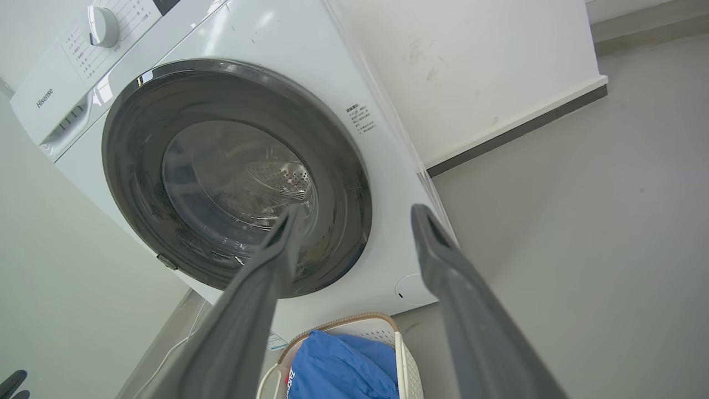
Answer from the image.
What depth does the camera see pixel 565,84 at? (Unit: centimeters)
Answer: 90.8 centimeters
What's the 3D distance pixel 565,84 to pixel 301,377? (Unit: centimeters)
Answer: 118.3 centimeters
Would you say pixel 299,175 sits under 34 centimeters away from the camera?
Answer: no
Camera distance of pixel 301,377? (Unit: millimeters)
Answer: 558 millimeters
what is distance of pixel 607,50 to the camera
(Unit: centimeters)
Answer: 109.2 centimeters
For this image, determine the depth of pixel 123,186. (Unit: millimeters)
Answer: 493 millimeters
